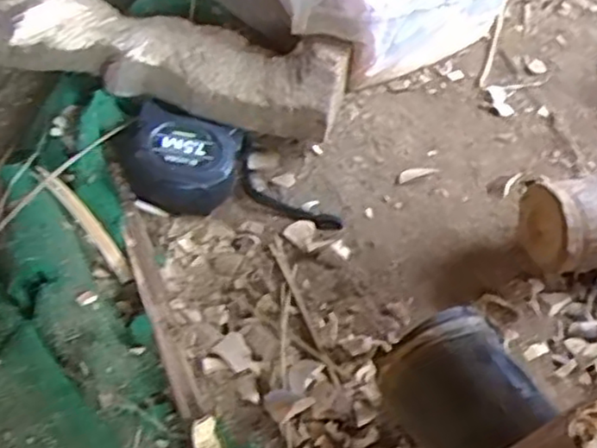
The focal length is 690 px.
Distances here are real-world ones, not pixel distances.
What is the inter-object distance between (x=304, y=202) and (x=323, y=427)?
186 mm

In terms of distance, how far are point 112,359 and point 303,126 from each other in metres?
0.237

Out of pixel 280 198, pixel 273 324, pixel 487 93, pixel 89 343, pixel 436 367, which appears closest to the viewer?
pixel 436 367

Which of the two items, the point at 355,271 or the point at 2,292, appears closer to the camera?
the point at 2,292

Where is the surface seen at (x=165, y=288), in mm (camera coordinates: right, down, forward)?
(-91, 44, 472)

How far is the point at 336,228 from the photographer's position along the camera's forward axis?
20.50 inches

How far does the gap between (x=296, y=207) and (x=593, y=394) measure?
0.246m

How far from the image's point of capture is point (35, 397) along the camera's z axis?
15.40 inches

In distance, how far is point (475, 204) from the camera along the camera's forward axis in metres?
0.560

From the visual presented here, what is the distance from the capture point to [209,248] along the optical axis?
0.505m

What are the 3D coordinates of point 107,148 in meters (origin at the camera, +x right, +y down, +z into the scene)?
(-0.149, -0.059, 0.535)

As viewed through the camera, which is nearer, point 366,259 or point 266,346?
point 266,346

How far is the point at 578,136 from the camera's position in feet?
2.068

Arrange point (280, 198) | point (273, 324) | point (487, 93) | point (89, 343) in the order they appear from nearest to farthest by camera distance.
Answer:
point (89, 343) < point (273, 324) < point (280, 198) < point (487, 93)

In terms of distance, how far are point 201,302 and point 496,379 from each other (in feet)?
0.666

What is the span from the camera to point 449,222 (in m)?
0.543

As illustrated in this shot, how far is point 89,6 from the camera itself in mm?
575

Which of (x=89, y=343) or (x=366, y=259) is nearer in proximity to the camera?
(x=89, y=343)

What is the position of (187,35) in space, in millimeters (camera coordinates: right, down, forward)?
(-94, -160, 580)

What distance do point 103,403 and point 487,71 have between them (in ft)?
1.600

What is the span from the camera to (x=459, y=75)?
672 mm

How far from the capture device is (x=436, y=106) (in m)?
0.644

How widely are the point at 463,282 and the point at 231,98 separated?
22.8cm
